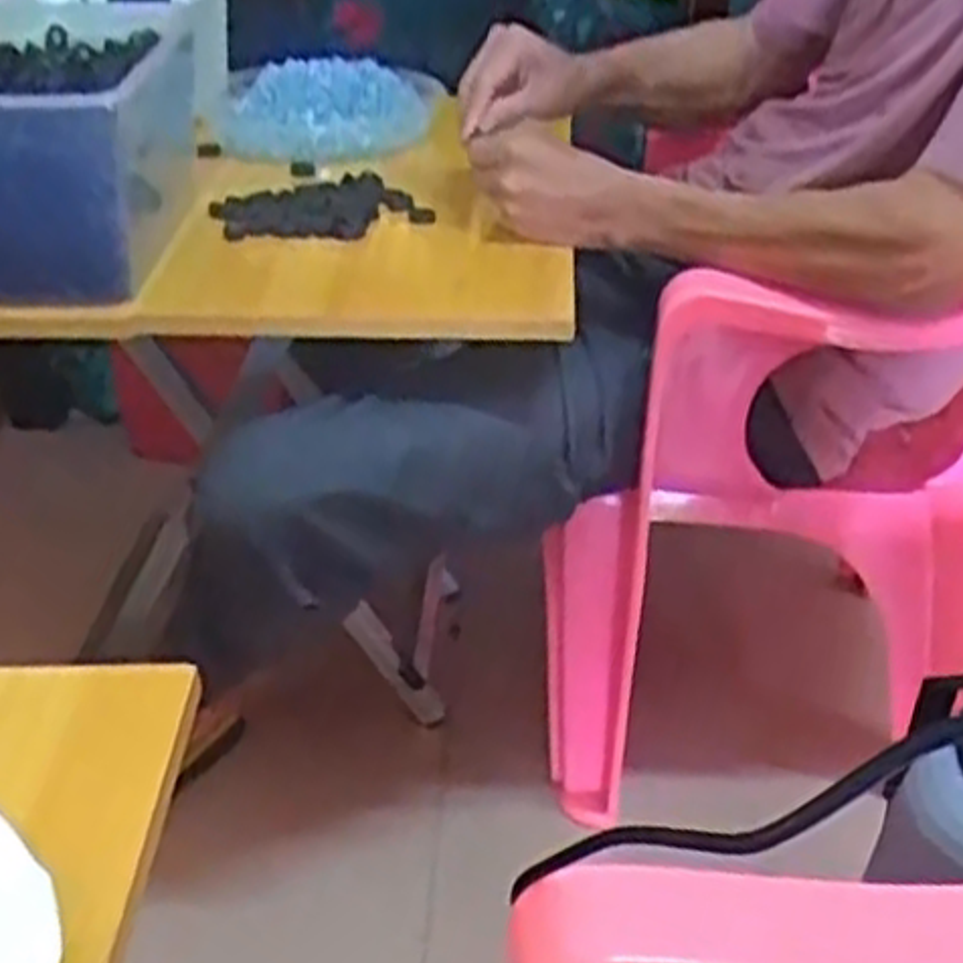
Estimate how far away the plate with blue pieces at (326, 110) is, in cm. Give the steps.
Edges: (217, 117), (434, 104)
Physical size ≈ 19.8 cm
Apparent size = sqrt((434 - 217)^2 + (117 - 104)^2) = 217 px
Focal length ≈ 1330 px
Distance from the camera = focal length * physical size / apparent size = 1330 * 19.8 / 217 = 121.4 cm
